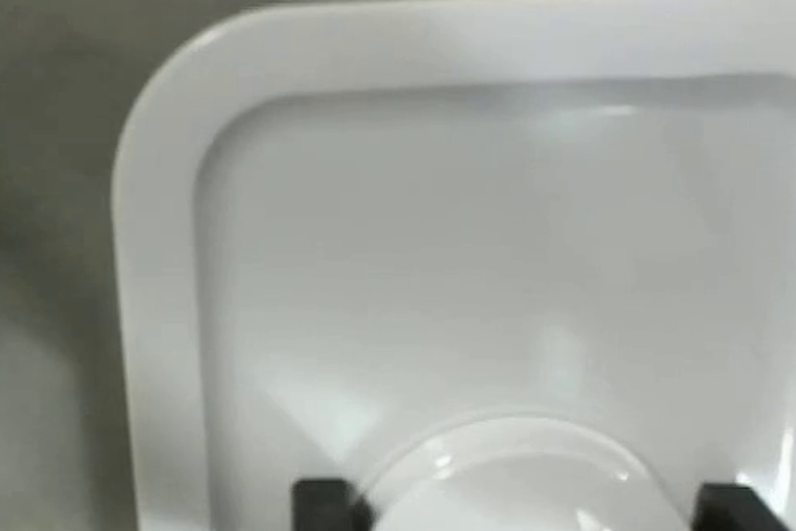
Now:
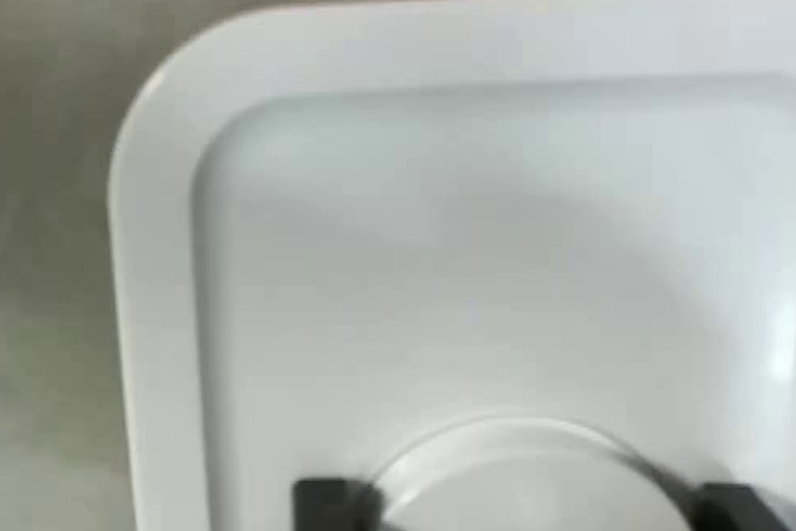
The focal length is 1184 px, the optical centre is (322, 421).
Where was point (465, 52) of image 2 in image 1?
moved
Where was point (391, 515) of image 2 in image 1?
moved
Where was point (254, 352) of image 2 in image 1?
moved
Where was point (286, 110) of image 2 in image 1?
moved
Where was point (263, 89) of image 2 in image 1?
moved
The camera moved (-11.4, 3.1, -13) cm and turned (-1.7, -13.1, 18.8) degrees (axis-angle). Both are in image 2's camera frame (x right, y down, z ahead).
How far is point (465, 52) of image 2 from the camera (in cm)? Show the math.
Same point in image 1: it moved, so can't triangulate
Estimated depth ≈ 15.3 cm
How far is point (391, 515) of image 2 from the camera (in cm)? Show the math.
Same point in image 1: it moved, so can't triangulate
Estimated depth ≈ 16.7 cm
